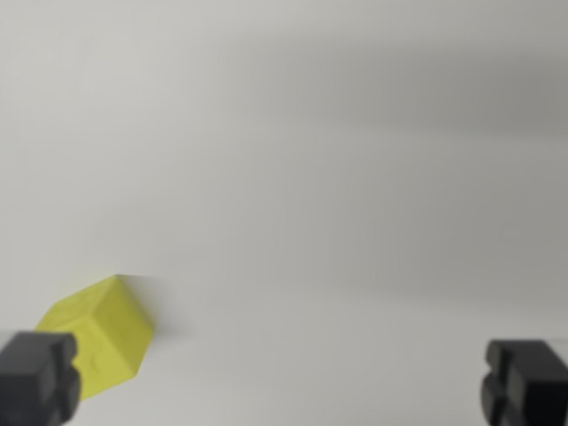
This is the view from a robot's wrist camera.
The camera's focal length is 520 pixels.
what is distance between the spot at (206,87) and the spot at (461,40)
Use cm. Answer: 16.2 centimeters.
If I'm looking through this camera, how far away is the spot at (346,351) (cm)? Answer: 39.9 centimeters.
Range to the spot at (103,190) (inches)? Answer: 14.0 inches.
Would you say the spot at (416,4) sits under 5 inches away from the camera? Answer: No.
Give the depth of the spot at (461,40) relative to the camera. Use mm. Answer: 322 millimeters.
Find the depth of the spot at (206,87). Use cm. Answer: 33.1 centimeters.
